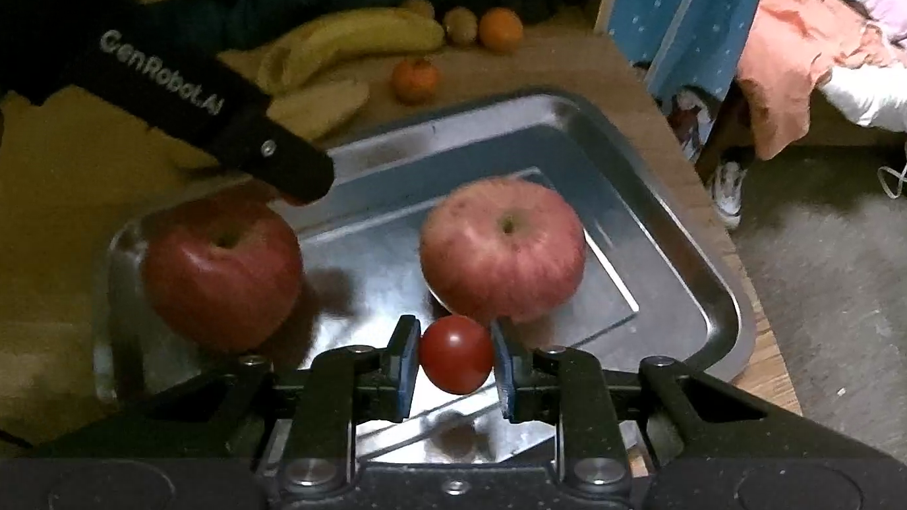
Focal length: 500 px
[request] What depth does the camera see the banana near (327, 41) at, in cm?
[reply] roughly 31 cm
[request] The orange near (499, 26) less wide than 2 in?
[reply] yes
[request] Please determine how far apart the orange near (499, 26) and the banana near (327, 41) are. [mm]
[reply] roughly 119 mm
